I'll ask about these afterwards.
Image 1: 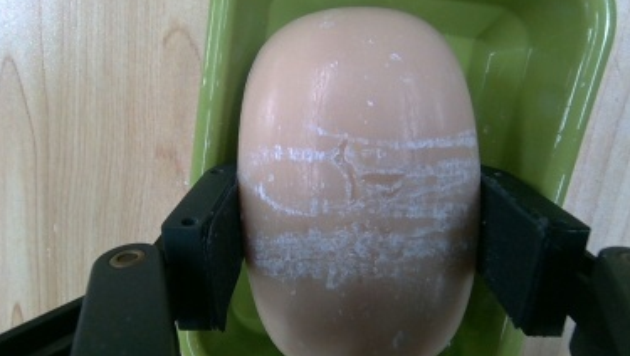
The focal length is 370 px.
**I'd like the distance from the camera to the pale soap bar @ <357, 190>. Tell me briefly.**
66 mm.

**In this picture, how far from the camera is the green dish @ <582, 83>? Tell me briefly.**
80 mm.

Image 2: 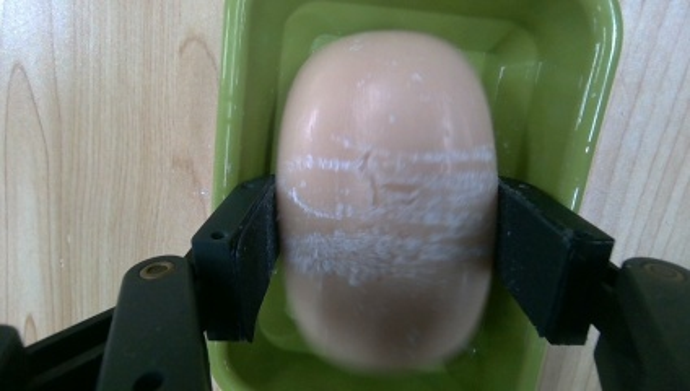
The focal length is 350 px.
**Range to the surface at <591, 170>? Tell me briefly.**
It's about 117 mm away.

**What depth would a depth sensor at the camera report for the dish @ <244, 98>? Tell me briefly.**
Roughly 85 mm from the viewpoint.

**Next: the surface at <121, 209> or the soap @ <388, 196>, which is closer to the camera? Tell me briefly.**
It's the soap @ <388, 196>.

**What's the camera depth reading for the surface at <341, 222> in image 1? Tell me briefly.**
67 mm from the camera.

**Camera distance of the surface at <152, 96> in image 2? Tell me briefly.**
Looks like 121 mm.

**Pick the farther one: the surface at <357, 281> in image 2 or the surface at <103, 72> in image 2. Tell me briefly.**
The surface at <103, 72> in image 2 lies farther out.

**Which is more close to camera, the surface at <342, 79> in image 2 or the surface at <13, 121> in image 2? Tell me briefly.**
It's the surface at <342, 79> in image 2.

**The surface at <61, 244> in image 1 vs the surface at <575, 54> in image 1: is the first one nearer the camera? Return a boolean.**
false

